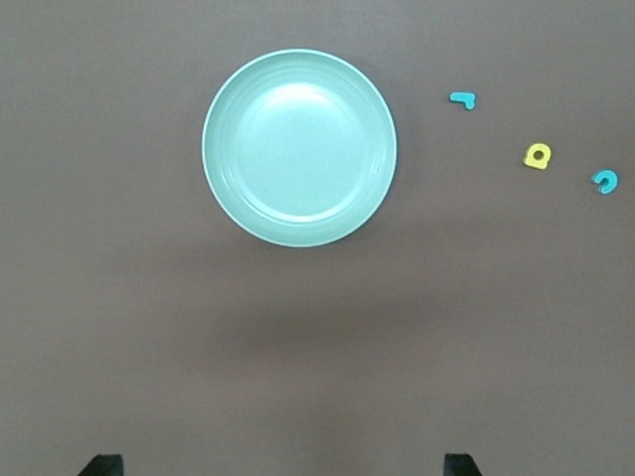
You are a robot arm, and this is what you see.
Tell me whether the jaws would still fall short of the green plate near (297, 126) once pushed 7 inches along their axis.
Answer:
yes
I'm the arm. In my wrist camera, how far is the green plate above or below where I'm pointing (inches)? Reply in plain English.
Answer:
A correction of 7 inches up.
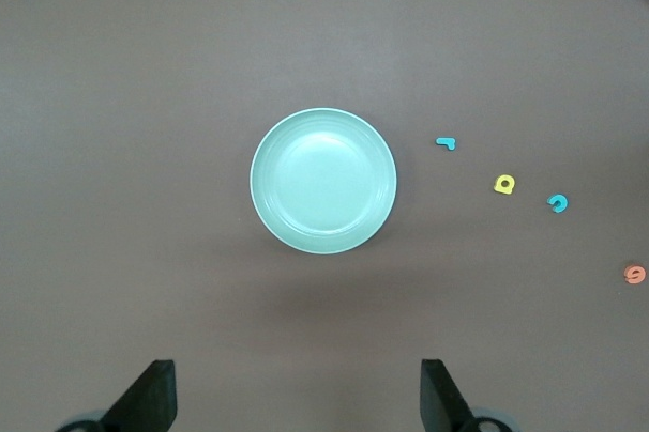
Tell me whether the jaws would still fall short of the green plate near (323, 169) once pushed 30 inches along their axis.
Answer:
no
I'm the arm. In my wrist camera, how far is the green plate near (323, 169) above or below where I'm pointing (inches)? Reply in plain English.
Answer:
A correction of 3 inches up.
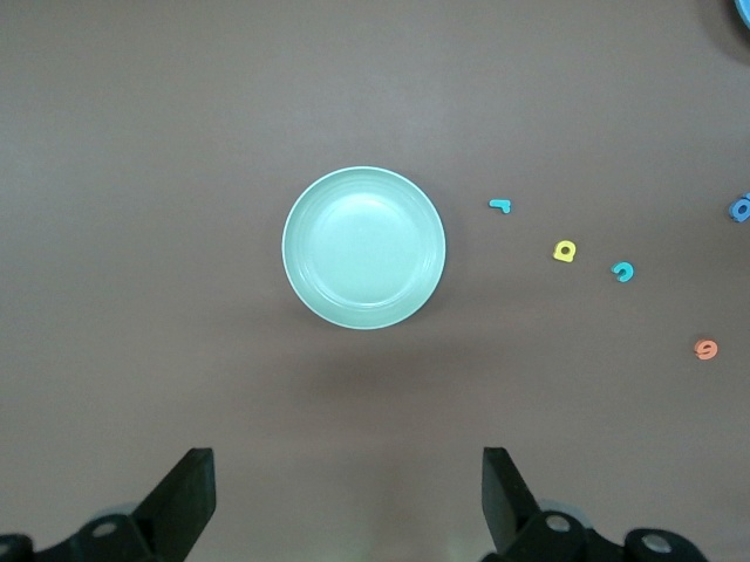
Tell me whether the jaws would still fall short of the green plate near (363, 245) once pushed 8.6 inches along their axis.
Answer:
yes
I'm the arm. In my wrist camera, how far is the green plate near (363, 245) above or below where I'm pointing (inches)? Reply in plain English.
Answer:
A correction of 3 inches up.
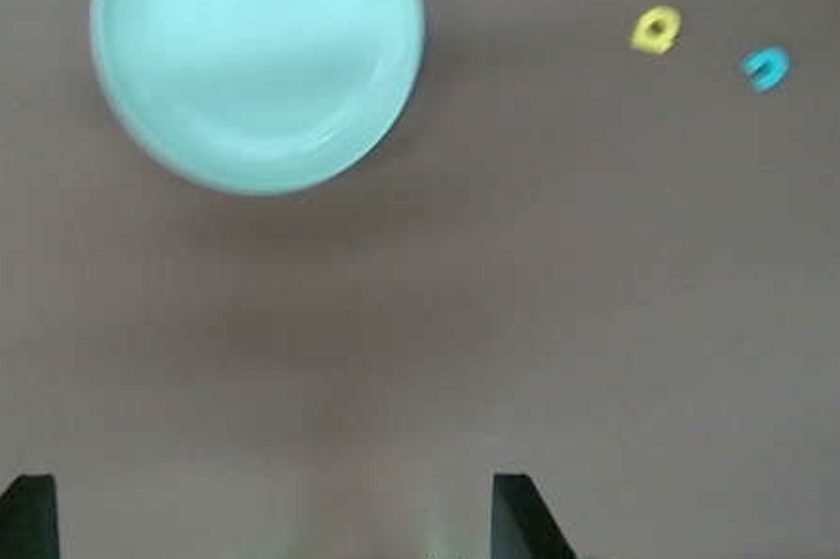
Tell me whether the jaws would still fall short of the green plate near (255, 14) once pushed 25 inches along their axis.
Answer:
no
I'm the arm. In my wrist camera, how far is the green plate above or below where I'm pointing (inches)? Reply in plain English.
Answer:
A correction of 6 inches up.
